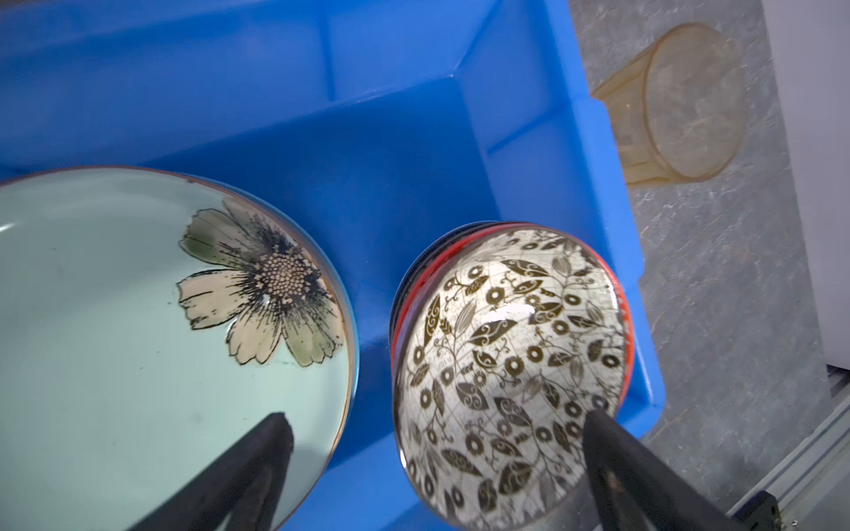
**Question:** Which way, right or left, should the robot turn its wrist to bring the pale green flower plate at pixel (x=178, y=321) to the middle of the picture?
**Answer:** left

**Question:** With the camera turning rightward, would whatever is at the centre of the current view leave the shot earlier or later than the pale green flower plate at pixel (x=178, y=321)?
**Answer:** later

